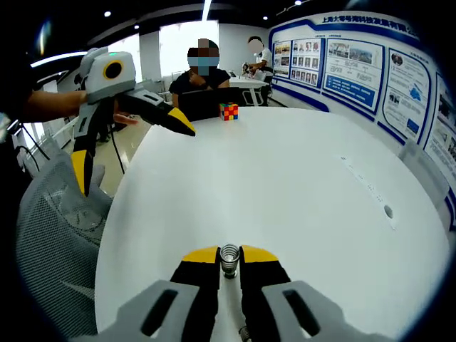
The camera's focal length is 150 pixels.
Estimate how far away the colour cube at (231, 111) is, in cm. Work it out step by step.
Physical size ~ 6.8 cm
Edge pixels: (219, 111), (238, 111)
Apparent size = 238 - 219 = 19 px
Distance from the camera = focal length * physical size / apparent size = 150 * 6.8 / 19 = 53.7 cm
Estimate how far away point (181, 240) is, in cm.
19.0
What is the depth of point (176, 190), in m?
0.263
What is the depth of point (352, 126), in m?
0.620
